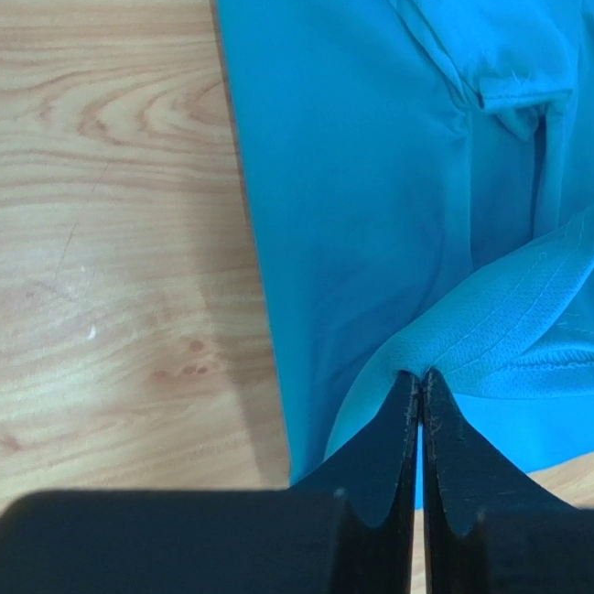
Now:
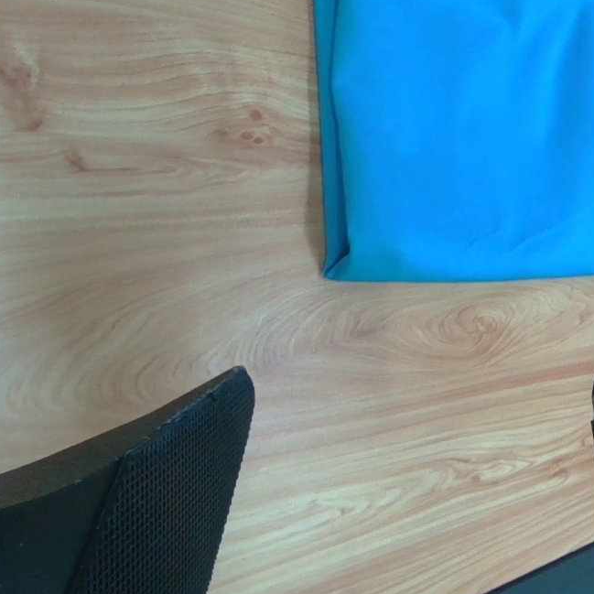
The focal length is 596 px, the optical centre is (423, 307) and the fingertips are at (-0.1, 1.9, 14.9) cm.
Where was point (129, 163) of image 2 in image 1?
[65, 430]
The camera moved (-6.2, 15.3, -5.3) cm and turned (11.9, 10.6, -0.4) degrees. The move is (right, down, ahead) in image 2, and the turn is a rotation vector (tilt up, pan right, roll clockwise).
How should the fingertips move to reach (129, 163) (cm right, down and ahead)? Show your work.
In image 1: (65, 430)
Lens distortion: small
With the camera's turn undone = (65, 430) rotated by (-11.9, -10.6, 0.4) degrees = (-145, 595)
Disparity in y = 595 - 163 = 432 px
Pixels from centre = 595 - 307 = 288 px
Depth = (focal length × move down - pixels from centre × move ahead) / disparity = (596 × 15.3 - 288 × (-5.3)) / 432 = (9118.8 - (-1526.4)) / 432 = 10645.2 / 432 = 24.6 cm
Right of the camera = (x - centre x) × depth / focal length = (129 - 423) × 24.6 / 596 = -12.1 cm
Down from the camera = (y - centre y) × depth / focal length = (163 - 307) × 24.6 / 596 = -5.9 cm
Offset = (right, down, depth) - fingertips = (-12.1, -5.9, 24.6) - (-0.1, 1.9, 14.9) = (-12.0, -7.8, 9.7) cm
Would the fingertips close on that exact spot? no
